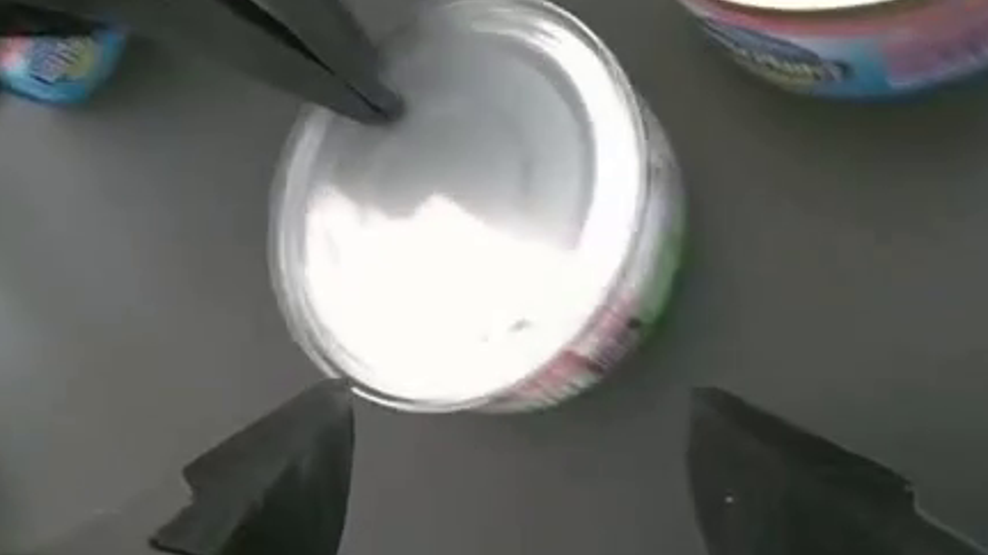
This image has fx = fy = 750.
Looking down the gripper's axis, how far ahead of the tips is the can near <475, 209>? Something like 44 mm.
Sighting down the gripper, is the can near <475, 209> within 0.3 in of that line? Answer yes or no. no
